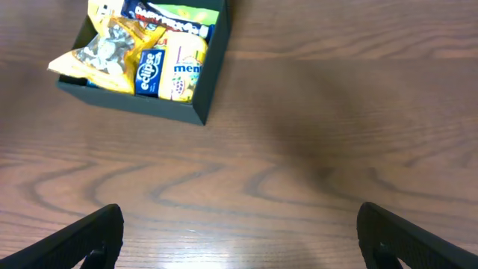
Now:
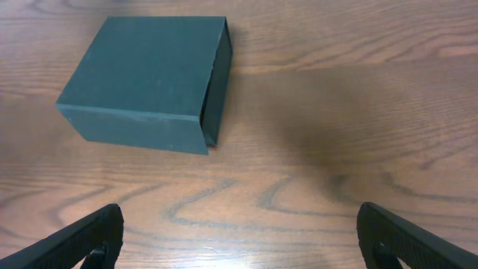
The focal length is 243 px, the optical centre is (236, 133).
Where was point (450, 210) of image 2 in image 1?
[428, 207]
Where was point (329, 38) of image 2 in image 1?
[328, 30]
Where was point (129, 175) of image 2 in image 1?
[114, 153]
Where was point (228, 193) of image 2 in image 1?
[214, 177]
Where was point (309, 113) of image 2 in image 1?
[301, 104]
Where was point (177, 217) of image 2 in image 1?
[161, 198]
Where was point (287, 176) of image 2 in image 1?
[274, 165]
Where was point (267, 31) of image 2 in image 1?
[266, 16]
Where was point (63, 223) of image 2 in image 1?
[41, 199]
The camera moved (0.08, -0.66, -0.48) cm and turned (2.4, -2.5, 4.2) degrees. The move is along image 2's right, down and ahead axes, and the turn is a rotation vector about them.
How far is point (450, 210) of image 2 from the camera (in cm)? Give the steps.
Same point in image 1: (428, 207)
Lens distortion: small
Without the rotation = (428, 207) rotated by (-2.4, 2.5, -4.2) degrees = (454, 206)
Parallax in x = 454 - 450 = 4 px, too small to triangulate
Depth ~ 30.8 cm
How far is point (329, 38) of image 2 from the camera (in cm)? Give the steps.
Same point in image 1: (328, 30)
Lens distortion: small
Without the rotation = (328, 30) rotated by (-2.4, 2.5, -4.2) degrees = (331, 33)
Parallax in y = 33 - 38 = -5 px, too small to triangulate
Depth ~ 42.0 cm
